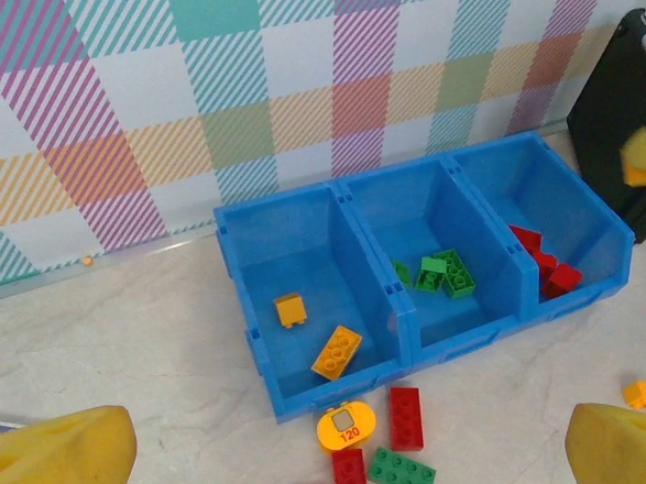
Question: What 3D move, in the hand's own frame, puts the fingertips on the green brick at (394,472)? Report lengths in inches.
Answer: right 1.9; down 12.0; forward 9.0

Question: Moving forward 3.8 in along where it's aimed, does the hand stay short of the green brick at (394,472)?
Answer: Yes.

